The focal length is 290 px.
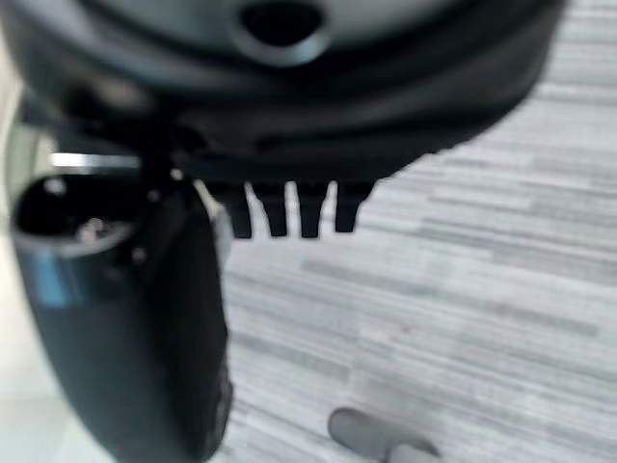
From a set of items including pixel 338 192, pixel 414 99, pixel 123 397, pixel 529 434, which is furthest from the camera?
pixel 529 434

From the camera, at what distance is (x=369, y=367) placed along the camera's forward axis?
58.7cm

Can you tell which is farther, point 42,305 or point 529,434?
point 529,434

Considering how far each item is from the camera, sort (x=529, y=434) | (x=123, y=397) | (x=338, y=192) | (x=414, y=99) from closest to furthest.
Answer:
1. (x=414, y=99)
2. (x=123, y=397)
3. (x=338, y=192)
4. (x=529, y=434)

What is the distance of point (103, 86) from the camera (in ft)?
0.16

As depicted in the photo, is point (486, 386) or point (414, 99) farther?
point (486, 386)

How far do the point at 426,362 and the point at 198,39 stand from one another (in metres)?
0.63

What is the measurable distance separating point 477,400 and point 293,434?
0.36 m

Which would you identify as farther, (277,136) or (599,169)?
(599,169)

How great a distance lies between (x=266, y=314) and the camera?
0.69 metres

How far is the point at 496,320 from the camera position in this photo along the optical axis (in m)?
0.55

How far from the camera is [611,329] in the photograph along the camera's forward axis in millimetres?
496

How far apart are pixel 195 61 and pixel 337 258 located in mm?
638

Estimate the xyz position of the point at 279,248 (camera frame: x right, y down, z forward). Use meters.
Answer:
(-0.072, 0.018, 0.734)

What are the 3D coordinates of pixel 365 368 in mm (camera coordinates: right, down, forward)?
(118, 258, 588)

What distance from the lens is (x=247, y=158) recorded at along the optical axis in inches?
2.72

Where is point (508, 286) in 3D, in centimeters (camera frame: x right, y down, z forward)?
(38.5, 8.7, 55.7)

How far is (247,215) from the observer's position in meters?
0.12

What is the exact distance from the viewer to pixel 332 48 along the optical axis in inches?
1.94

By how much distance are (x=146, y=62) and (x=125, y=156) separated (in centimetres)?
2.4

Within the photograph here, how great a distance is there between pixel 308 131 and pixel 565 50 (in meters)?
0.94

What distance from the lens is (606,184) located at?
555 millimetres

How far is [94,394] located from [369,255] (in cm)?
60.9
